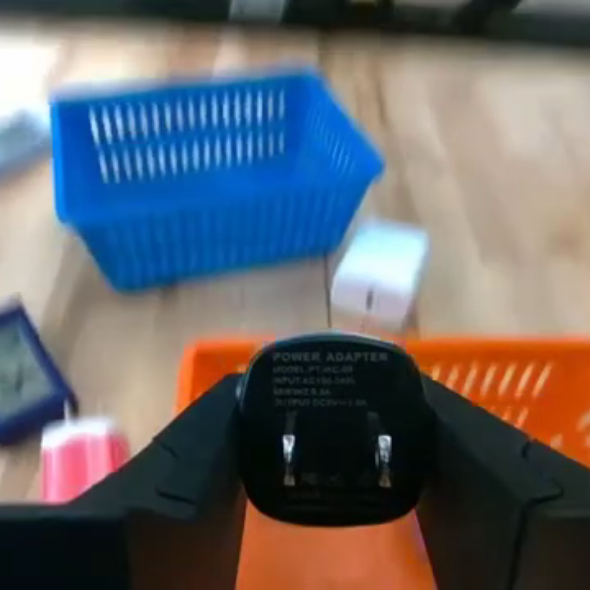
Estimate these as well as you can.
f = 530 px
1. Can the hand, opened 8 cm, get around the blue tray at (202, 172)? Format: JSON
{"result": false}
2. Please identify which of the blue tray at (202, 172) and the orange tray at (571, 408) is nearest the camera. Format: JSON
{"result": "orange tray"}
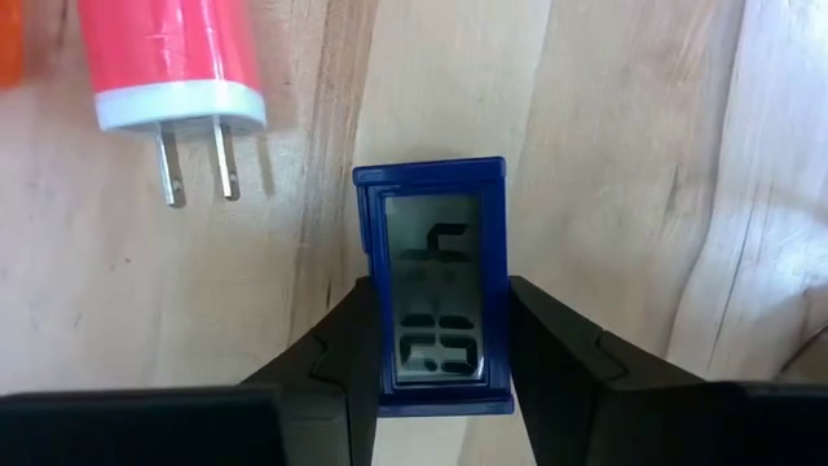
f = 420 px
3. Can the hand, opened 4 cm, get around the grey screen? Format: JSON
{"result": true}
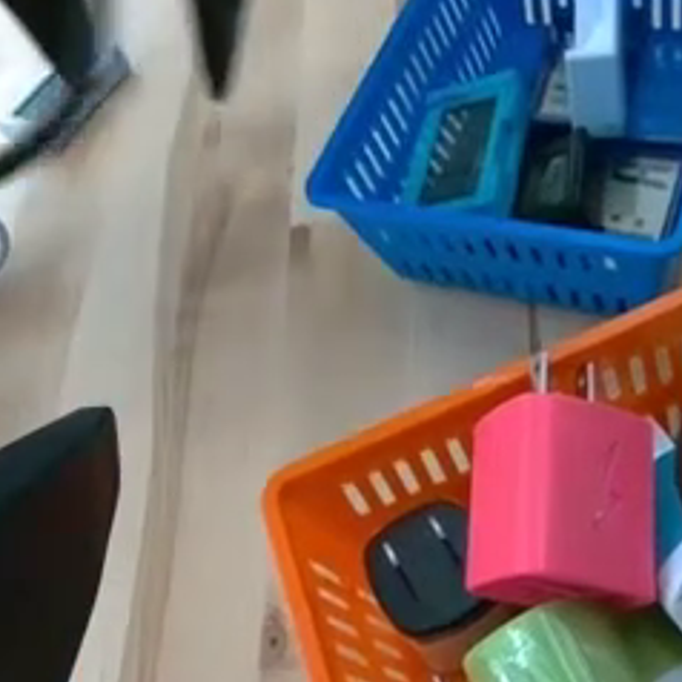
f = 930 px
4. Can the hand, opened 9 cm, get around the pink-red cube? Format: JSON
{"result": true}
